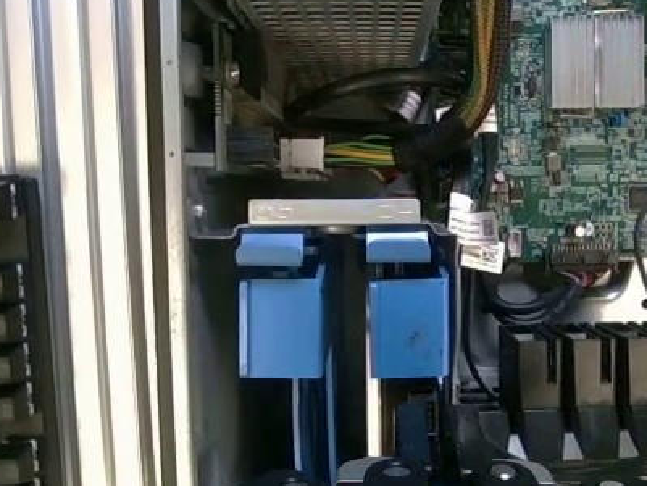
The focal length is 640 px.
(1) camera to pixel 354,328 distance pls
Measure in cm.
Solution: ~20.6 centimetres.
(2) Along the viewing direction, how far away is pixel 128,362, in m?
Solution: ~0.344 metres.
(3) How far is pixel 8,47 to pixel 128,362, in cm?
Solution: ~17.1 centimetres.
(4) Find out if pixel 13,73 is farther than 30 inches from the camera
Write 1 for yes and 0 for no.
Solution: 0
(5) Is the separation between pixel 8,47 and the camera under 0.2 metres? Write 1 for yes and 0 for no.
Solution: 0
